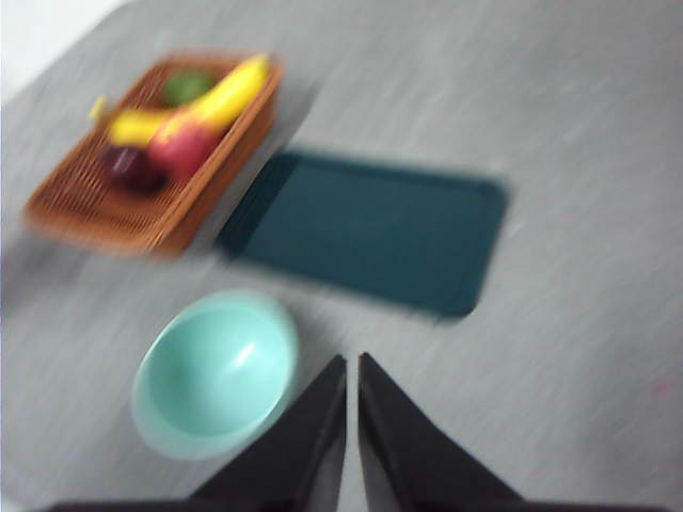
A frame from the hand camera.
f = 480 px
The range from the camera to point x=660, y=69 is 51 cm.
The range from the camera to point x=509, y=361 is 37 cm.
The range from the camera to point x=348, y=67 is 63 cm.
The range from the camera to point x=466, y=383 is 37 cm.
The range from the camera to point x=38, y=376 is 45 cm.
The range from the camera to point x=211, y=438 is 35 cm.
